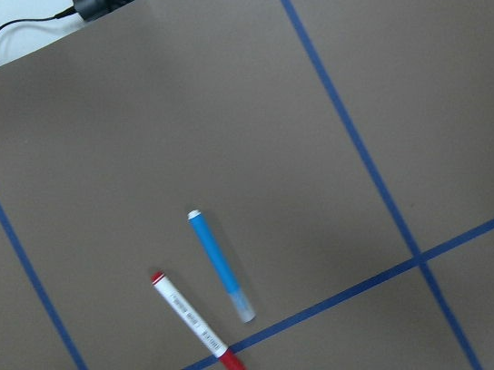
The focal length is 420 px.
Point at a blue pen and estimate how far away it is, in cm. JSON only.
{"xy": [241, 302], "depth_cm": 45.4}
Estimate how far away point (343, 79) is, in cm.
46.0
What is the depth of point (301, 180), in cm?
46.1
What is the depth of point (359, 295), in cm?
45.7
